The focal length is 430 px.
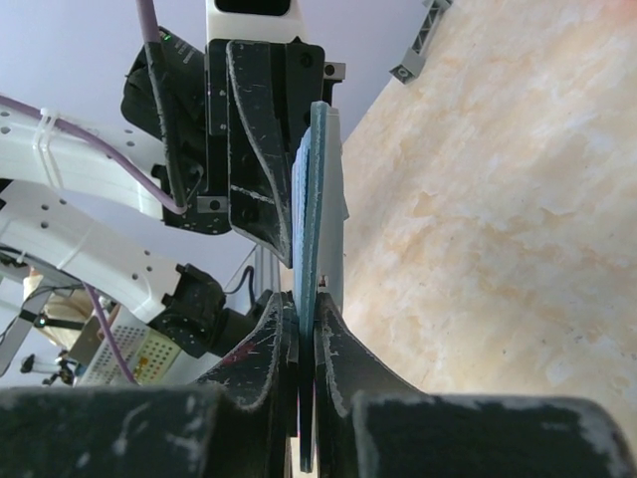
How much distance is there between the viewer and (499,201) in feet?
1.08

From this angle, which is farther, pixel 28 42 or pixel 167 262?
pixel 28 42

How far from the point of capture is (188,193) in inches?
13.58

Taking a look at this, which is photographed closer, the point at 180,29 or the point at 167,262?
the point at 167,262

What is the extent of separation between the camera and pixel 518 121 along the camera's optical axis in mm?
356

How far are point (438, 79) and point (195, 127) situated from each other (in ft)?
1.13

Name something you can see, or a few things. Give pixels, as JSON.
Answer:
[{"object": "card", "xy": [331, 234]}]

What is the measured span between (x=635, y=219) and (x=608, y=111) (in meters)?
0.09

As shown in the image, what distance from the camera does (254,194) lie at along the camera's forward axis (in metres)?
0.24

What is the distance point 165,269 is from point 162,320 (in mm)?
59

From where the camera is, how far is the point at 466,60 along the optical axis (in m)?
0.49

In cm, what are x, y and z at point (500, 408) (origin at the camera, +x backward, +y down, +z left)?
(-3.3, 1.3, -1.4)

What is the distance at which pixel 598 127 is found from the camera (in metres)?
0.28

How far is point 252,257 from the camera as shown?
838mm

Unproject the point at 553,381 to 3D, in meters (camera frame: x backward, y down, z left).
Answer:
(-0.225, 0.076, -0.125)

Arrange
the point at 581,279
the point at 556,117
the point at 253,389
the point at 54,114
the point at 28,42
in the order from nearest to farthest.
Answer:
1. the point at 253,389
2. the point at 581,279
3. the point at 556,117
4. the point at 54,114
5. the point at 28,42

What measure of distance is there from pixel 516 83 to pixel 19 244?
50.1cm

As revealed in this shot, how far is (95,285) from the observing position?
0.47m
